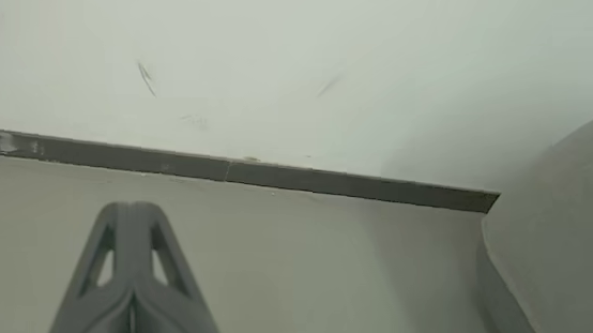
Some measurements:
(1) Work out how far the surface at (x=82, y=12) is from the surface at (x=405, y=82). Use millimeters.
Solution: 475
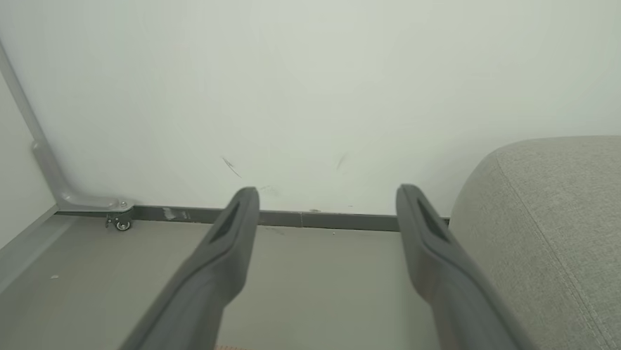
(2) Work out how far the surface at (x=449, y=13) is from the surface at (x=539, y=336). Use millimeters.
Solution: 513
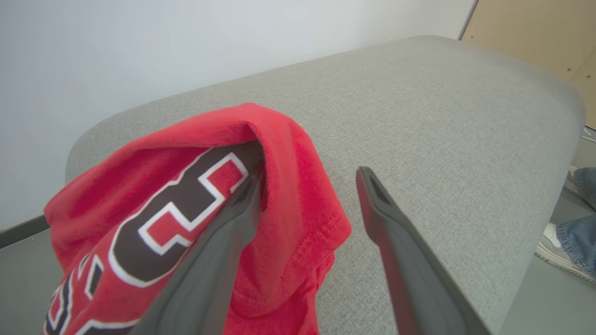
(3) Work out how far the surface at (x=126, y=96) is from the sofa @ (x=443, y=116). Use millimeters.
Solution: 624
